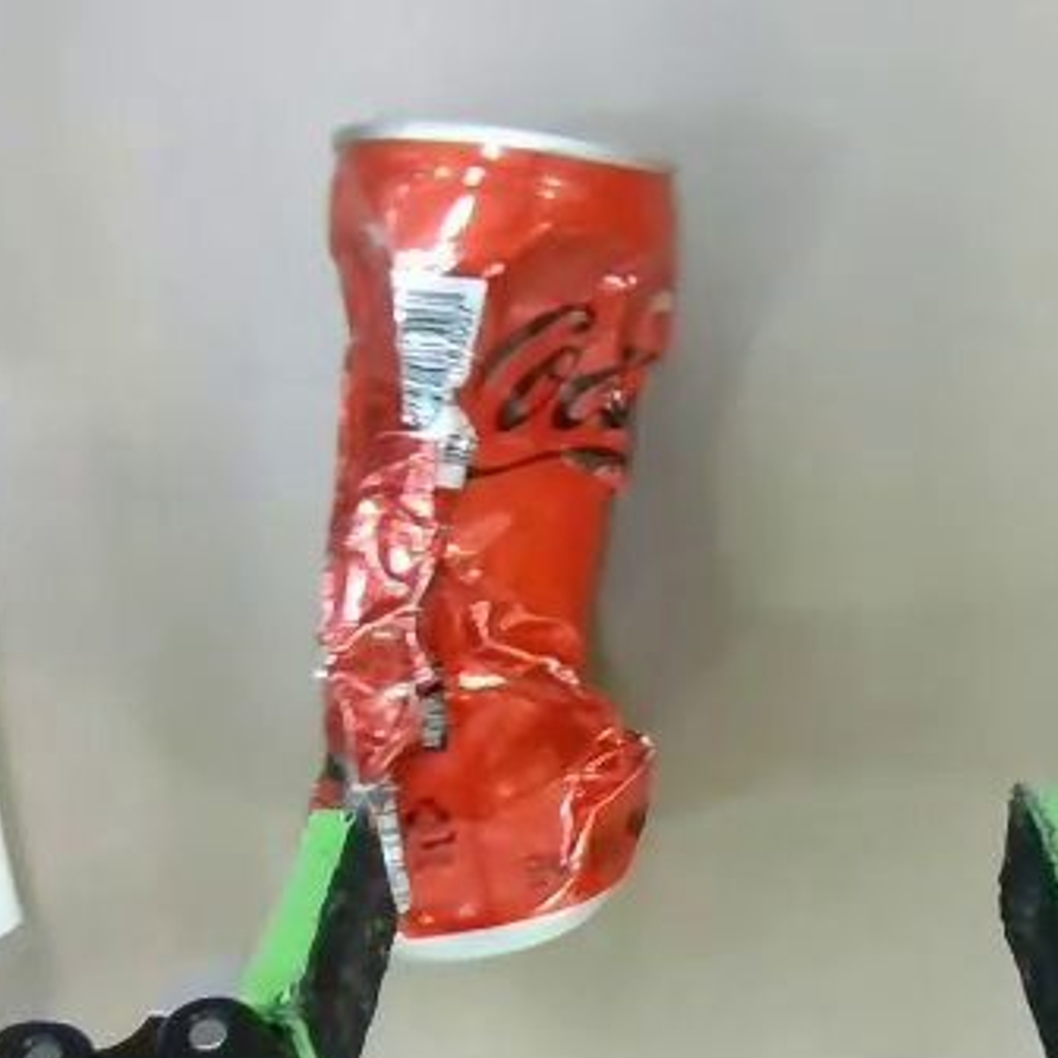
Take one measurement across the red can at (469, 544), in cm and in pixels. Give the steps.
Actual size: about 4.1 cm
Endpoints: (330, 541), (604, 547)
Size in pixels = sqrt((604 - 330)^2 + (547 - 541)^2) = 274 px
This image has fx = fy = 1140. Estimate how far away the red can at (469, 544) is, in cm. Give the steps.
Depth = focal length * actual size / size in pixels = 1140 * 4.1 / 274 = 17.1 cm
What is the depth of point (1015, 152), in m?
0.191
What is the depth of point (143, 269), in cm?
18.5
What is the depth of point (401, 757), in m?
0.157
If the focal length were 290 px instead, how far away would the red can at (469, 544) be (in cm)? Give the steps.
Depth = focal length * actual size / size in pixels = 290 * 4.1 / 274 = 4.3 cm
